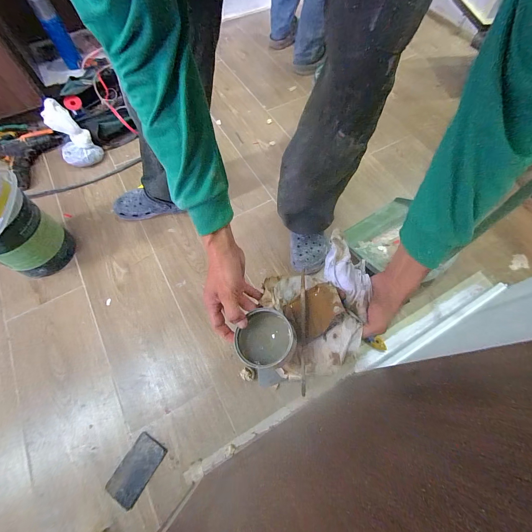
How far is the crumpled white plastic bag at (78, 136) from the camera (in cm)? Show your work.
Edges: (44, 99), (94, 165)
Real size ≈ 27.0 cm
Size in the image = √((94 - 44)² + (165 - 99)²) = 83 px
Focal length ≈ 260 px
Depth = focal length × real size / size in the image = 260 × 27.0 / 83 = 84.6 cm
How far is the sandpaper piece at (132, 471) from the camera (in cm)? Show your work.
Edges: (155, 439), (115, 501)
Real size ≈ 15.2 cm
Size in the image = √((155 - 115)² + (501 - 439)²) = 74 px
Depth = focal length × real size / size in the image = 260 × 15.2 / 74 = 53.4 cm
